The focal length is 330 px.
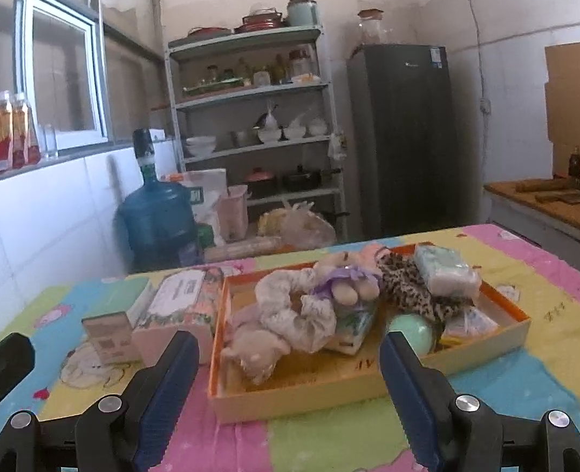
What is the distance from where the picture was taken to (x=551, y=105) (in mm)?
1142

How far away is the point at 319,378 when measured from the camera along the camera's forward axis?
0.908ft

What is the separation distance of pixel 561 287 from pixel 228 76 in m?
2.256

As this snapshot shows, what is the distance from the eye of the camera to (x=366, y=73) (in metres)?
1.734

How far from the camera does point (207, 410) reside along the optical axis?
0.256 metres

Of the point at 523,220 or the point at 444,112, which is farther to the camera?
the point at 444,112

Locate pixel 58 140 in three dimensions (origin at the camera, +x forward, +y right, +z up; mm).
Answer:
(823, -718, 304)

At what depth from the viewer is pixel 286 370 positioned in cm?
29.3

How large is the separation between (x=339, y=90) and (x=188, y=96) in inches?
41.43

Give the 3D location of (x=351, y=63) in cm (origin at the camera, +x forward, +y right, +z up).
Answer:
(198.6, 40.6, 114.8)

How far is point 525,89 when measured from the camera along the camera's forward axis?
1.306 m

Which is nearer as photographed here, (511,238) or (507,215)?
(511,238)

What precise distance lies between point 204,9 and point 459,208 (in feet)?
7.555

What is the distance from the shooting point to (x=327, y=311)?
0.286 metres

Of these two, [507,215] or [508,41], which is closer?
[507,215]

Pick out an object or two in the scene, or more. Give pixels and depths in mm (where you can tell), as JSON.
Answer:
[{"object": "small plush doll", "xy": [345, 285], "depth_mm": 303}, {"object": "shallow orange-rimmed tray", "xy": [369, 388], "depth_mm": 239}, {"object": "wrapped tissue pack", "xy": [445, 274], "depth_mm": 280}, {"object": "cream scrunchie", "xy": [299, 312], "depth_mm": 318}, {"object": "mint-green ball", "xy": [410, 331]}]

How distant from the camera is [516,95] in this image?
1.391m

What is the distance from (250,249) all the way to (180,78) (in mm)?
1641
